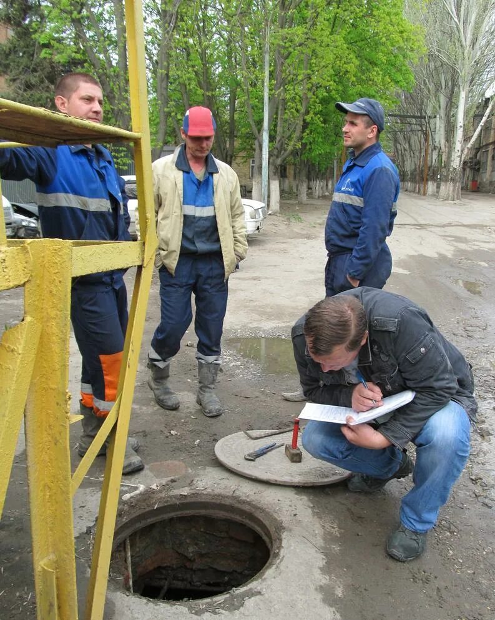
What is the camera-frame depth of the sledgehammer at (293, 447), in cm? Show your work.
Edges: (294, 419), (297, 463)
Actual size across the line of sight ≈ 25.9 cm
Size in pixels = √((297 − 294)² + (463 − 419)²) = 44 px
Focal length ≈ 520 px
Depth = focal length × actual size ÷ size in pixels = 520 × 25.9 ÷ 44 = 306.1 cm
